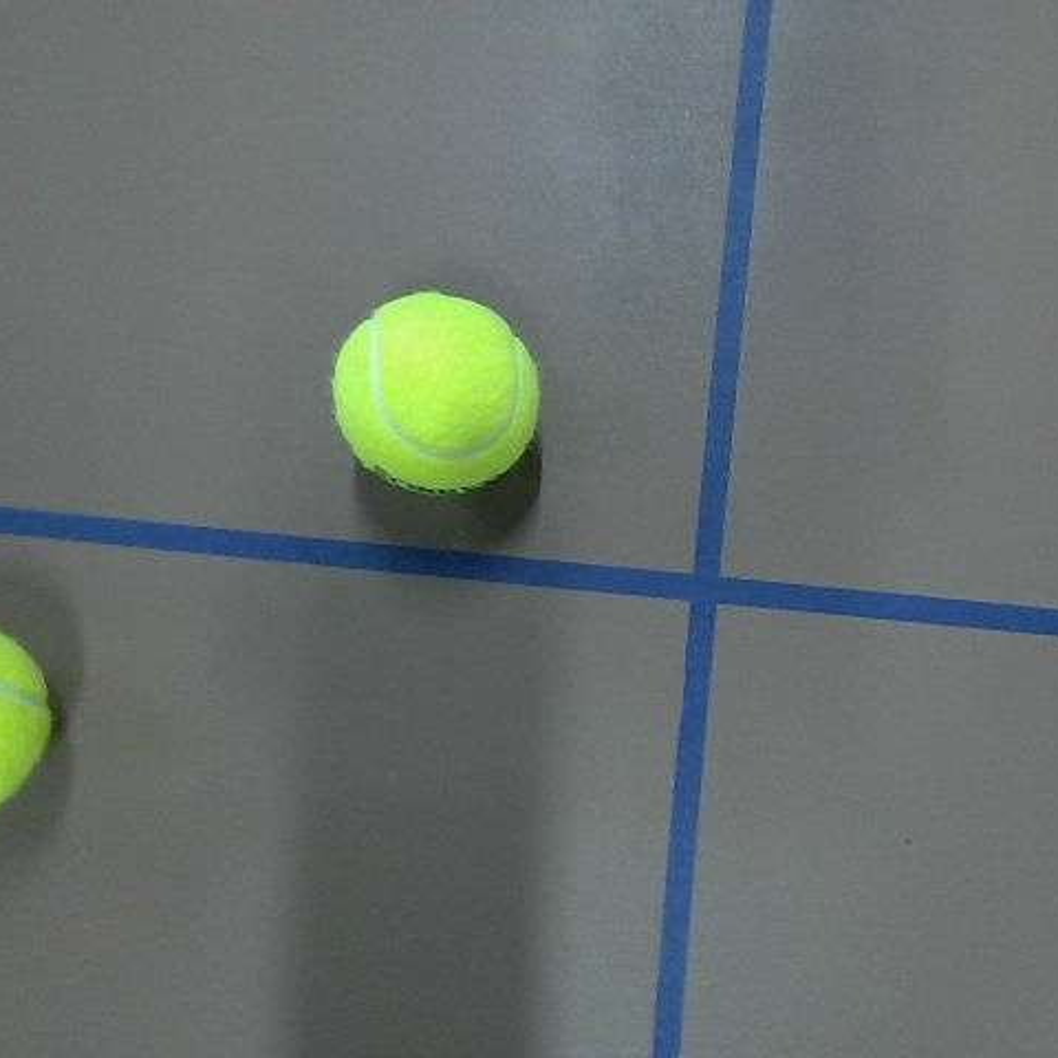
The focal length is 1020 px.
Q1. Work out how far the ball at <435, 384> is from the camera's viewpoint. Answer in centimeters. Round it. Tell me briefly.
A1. About 32 cm from the camera.

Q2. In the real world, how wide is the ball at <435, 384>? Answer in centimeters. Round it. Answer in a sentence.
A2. My estimate is 7 cm.

